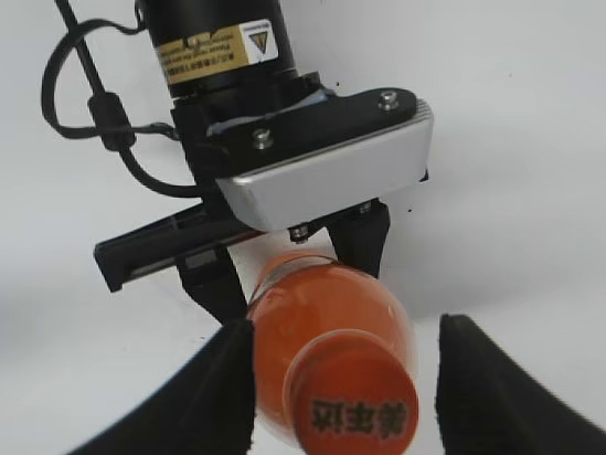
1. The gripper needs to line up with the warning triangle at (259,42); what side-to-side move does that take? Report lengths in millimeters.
33 mm to the left.
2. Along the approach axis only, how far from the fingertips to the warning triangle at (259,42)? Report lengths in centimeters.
~12.9 cm.
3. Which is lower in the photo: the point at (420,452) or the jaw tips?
The point at (420,452).
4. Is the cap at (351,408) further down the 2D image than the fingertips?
Yes.
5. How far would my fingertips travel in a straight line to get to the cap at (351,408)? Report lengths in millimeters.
~10 mm.
